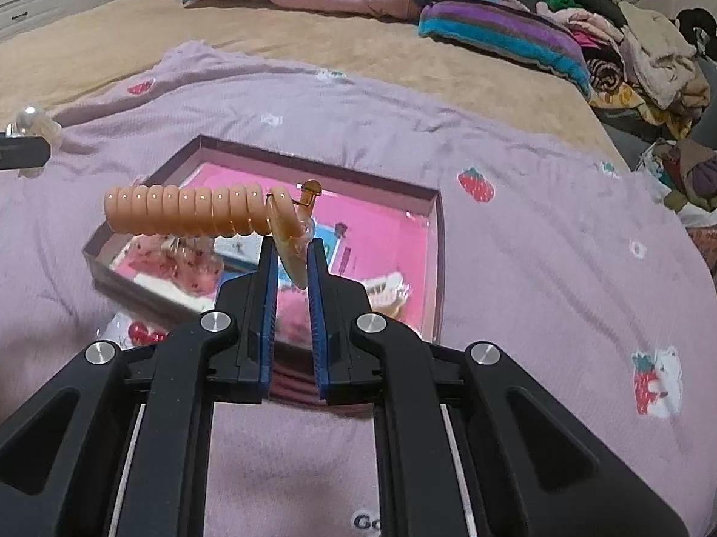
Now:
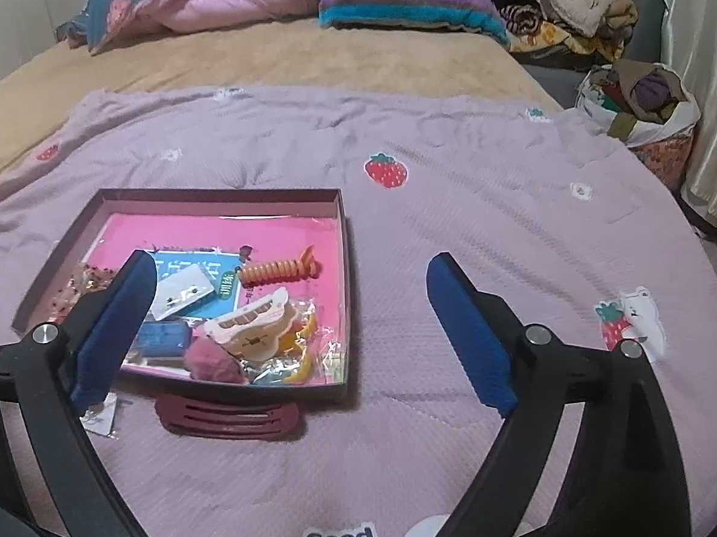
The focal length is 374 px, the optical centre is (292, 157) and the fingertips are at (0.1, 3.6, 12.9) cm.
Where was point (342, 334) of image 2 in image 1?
[427, 326]
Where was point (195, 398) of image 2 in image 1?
[278, 360]
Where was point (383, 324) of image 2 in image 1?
[461, 324]
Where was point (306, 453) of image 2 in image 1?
[372, 434]
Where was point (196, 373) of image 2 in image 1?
[287, 334]
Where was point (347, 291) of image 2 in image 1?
[438, 287]
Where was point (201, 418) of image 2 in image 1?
[279, 382]
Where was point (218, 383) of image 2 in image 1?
[307, 348]
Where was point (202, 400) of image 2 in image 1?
[284, 364]
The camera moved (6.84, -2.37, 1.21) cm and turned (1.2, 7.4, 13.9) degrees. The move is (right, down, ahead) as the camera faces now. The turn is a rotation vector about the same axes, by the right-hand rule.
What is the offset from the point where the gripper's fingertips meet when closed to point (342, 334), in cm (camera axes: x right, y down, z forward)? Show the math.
In image 1: (427, 326)
Lens distortion: too large to triangulate
Depth by eye ≈ 27.3 cm
Right of the camera ≈ 4.0 cm
Down from the camera ≈ 14.2 cm
From the fingertips = (right, down, depth) - fingertips = (4.0, 14.2, 27.3) - (0.1, 3.6, 12.9) = (3.9, 10.6, 14.4) cm
Is that point where the fingertips would close? no
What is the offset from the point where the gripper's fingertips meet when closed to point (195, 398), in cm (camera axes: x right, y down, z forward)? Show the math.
In image 1: (278, 360)
Lens distortion: too large to triangulate
Depth by eye ≈ 23.3 cm
Right of the camera ≈ -7.3 cm
Down from the camera ≈ 18.3 cm
From the fingertips = (right, down, depth) - fingertips = (-7.3, 18.3, 23.3) - (0.1, 3.6, 12.9) = (-7.4, 14.7, 10.4) cm
Is that point where the fingertips would close? no
